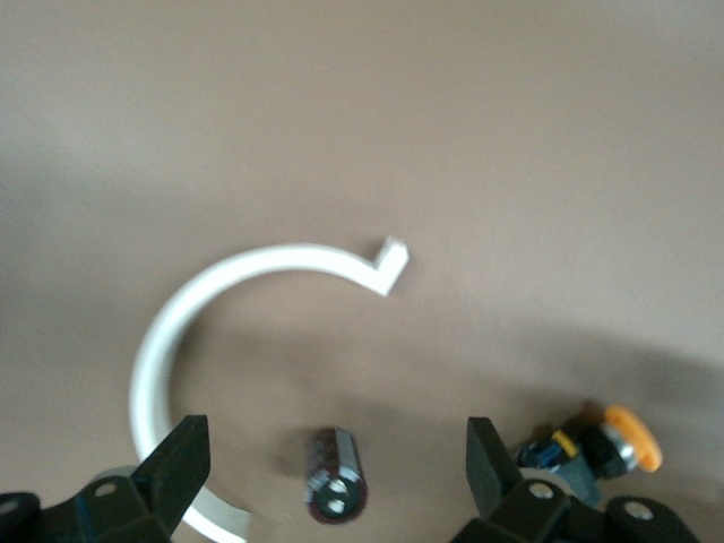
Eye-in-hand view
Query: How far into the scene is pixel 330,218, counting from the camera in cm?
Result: About 23.6 cm.
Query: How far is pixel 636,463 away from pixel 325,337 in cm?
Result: About 17.3 cm.
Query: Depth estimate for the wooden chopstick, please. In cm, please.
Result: I can't find the wooden chopstick in this picture.
